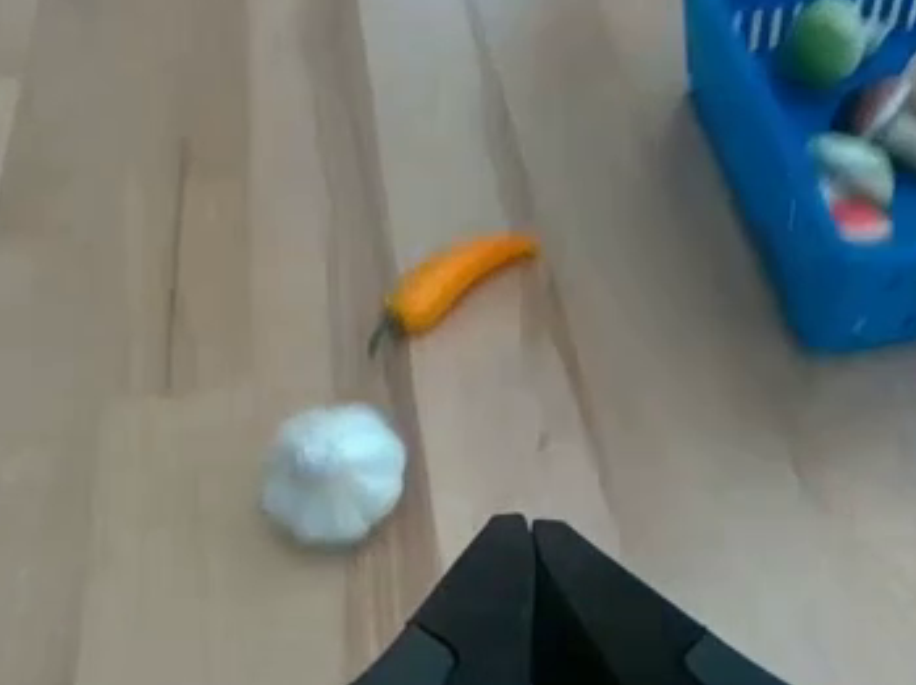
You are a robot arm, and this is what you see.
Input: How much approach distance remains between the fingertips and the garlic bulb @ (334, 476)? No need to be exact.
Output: 9 centimeters
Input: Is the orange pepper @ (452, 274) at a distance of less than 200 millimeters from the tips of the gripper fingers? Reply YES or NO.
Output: YES
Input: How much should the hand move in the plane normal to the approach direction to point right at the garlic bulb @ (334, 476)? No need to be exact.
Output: 4 centimeters left and 3 centimeters down
